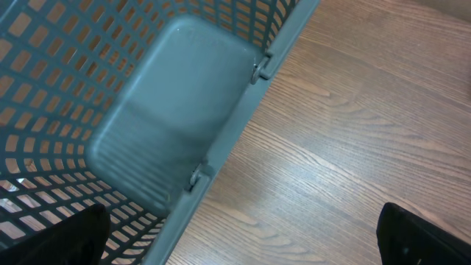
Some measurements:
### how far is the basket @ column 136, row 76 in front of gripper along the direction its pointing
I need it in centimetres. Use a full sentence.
The approach-axis offset between the TCP and the basket @ column 136, row 76 is 40.0 centimetres.

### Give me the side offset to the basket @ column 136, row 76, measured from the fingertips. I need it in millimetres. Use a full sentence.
In the left-right direction, the basket @ column 136, row 76 is displaced from the claw by 198 millimetres left.

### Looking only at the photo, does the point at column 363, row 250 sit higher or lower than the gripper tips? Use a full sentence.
The point at column 363, row 250 is lower in the photo.

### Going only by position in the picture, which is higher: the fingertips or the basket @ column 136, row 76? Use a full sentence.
The basket @ column 136, row 76 is higher in the picture.

